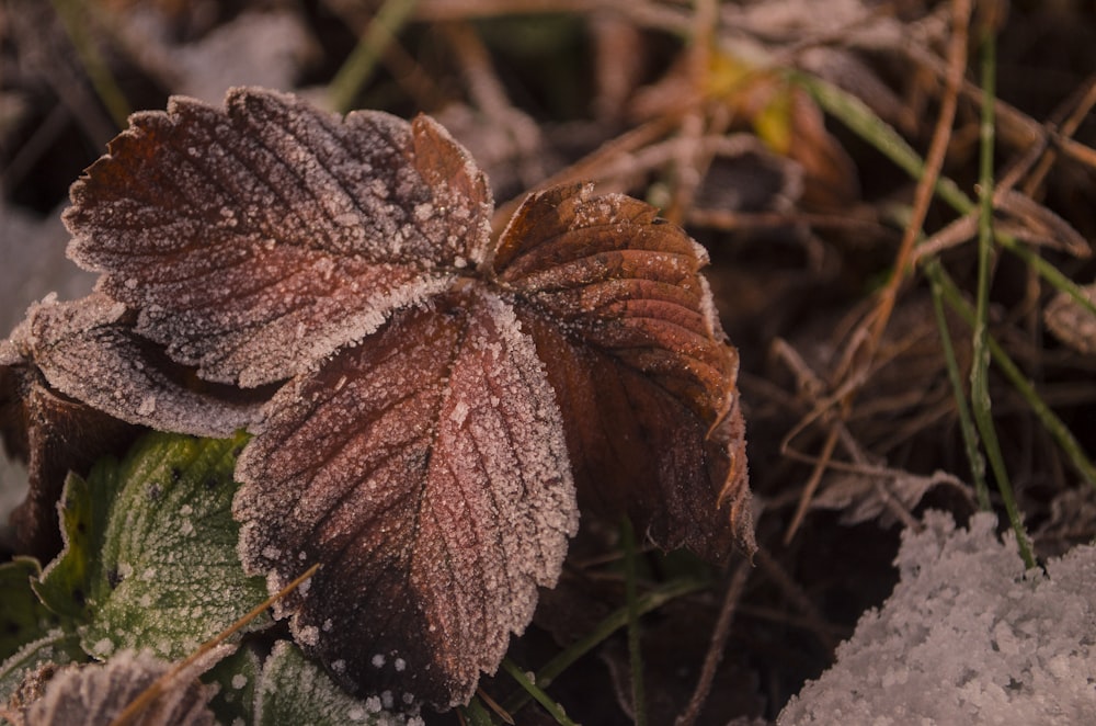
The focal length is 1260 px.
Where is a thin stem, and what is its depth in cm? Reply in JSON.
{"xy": [958, 389], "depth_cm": 15.7}
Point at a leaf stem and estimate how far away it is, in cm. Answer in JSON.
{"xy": [983, 302], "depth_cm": 15.8}
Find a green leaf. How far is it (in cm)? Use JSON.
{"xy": [153, 549], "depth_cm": 13.6}
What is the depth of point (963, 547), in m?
0.146
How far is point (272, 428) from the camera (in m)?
0.133
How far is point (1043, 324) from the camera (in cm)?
17.7
